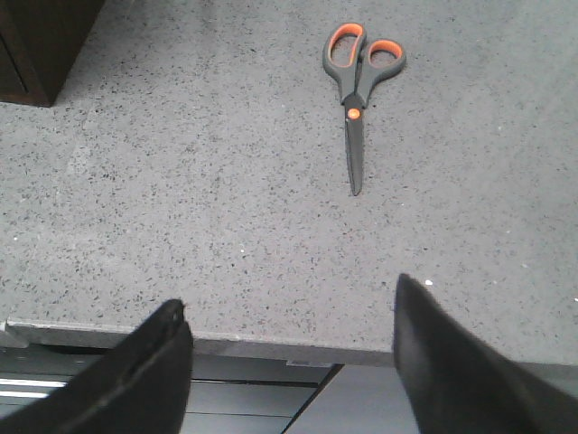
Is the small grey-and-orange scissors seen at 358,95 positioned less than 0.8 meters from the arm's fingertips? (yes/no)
Yes.

